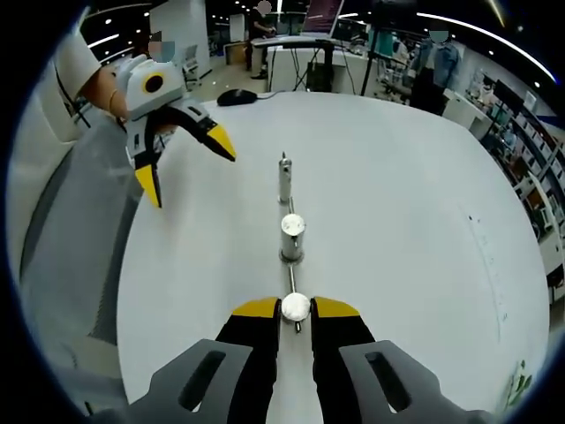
What's the z-distance of pixel [418, 314] from the camera?
6.2 in
I'm trying to tell which is farther from the camera, pixel [401, 276] or pixel [342, 314].
Pixel [401, 276]
Depth to pixel [322, 208], please.
9.2 in
ok so pixel [323, 170] and pixel [316, 231], which one is further away from the camera in this shot
Pixel [323, 170]
How much is the distance from pixel [323, 170] to pixel [342, 314]?
8.9 in
Find the depth of pixel [176, 93].
6.3 in
Could you tell me how far apart pixel [418, 314] and pixel [316, 231] really are?
6.3 in
Pixel [322, 208] from pixel [401, 276], distance?
5.1 in
